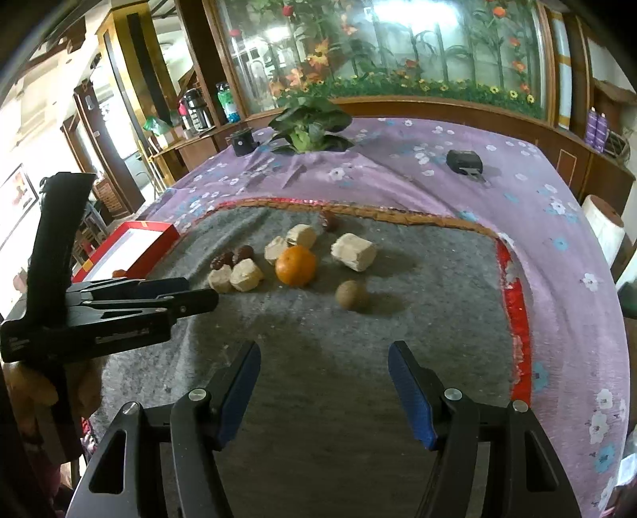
**Is the width of the orange @ (295, 268) above 2.6 in? (yes/no)**
no

**i need the depth for the orange @ (295, 268)
(in inches)**
7.5

**Compute the depth of the leafy green plant @ (306, 121) in camera coordinates. (in inches)**
14.8

